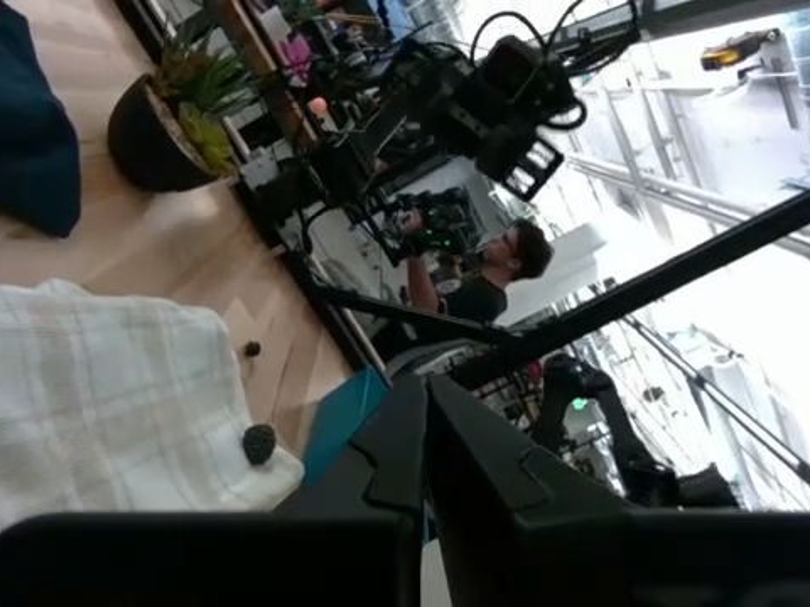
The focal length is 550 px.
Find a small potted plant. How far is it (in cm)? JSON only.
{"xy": [167, 137], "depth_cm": 44.6}
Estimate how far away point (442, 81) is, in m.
0.528
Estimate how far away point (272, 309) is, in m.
0.642
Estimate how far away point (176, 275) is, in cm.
46.7
